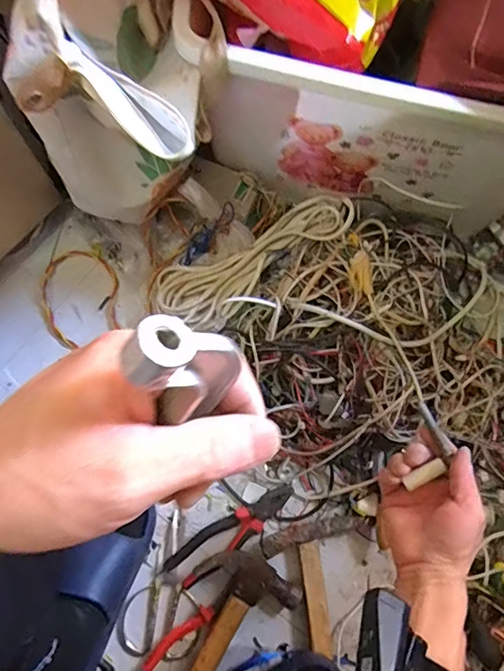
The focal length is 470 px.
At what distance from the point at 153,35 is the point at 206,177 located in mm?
208

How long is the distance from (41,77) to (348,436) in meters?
0.55

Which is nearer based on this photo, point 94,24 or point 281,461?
point 94,24

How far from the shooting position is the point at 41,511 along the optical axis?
15.8 centimetres

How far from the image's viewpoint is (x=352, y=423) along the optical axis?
2.171 ft

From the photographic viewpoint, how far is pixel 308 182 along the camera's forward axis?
686 mm

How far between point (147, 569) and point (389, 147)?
0.64 m

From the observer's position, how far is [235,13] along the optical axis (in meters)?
0.49

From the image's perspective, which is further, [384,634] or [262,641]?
[262,641]

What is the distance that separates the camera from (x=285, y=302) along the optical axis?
65.8cm

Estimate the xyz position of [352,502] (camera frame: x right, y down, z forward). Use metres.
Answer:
(0.141, 0.237, 0.670)

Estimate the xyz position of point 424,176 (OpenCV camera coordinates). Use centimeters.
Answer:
(22.8, -21.2, 62.9)

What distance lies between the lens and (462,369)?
0.69 metres

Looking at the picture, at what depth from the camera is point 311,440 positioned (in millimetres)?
668

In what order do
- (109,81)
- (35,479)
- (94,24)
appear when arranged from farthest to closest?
(94,24)
(109,81)
(35,479)

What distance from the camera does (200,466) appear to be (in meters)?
0.17

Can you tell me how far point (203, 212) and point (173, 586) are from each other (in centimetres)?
51.5

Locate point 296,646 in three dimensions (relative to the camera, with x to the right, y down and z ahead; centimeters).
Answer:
(5.9, 41.3, 62.8)

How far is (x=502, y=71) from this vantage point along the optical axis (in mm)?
509

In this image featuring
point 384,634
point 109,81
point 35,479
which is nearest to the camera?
point 35,479

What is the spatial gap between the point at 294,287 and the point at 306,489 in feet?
0.95

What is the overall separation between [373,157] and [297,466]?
1.406 feet

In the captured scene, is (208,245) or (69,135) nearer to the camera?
(69,135)
